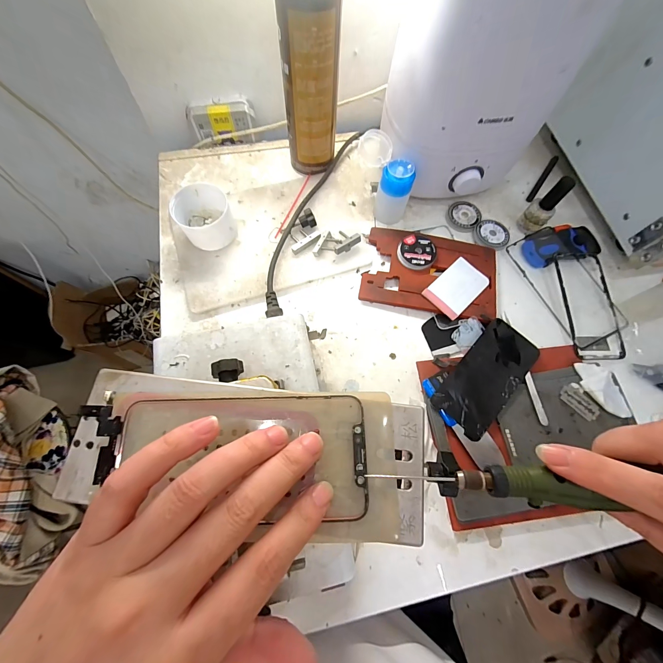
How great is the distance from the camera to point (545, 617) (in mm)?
845

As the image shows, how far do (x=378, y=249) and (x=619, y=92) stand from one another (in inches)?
13.48

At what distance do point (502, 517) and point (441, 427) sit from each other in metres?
0.097

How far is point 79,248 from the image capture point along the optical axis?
0.750 metres

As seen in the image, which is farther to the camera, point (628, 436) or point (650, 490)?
point (628, 436)

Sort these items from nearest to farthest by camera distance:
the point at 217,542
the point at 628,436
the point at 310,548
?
the point at 217,542 < the point at 628,436 < the point at 310,548

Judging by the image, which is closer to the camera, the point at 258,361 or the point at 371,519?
the point at 371,519

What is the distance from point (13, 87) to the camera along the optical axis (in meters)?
0.477

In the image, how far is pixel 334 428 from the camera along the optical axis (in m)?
0.181

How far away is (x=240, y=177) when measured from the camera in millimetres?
443

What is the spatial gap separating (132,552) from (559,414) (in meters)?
0.387

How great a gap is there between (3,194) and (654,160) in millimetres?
971

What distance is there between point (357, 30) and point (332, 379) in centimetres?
43.4

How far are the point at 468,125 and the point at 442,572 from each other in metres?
0.451

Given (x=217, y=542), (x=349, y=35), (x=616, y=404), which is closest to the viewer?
(x=217, y=542)

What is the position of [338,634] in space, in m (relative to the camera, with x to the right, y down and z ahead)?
(0.006, 0.281, 0.280)

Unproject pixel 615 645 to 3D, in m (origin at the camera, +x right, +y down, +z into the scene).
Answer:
(0.719, 0.795, 0.764)

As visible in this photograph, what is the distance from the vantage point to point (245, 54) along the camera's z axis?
38.4 cm

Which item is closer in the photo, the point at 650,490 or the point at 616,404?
the point at 650,490

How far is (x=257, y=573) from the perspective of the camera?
124 millimetres

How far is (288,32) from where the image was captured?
293mm

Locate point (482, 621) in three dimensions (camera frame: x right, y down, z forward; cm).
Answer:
(42.9, 82.7, 86.1)

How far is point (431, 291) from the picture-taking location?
374 mm
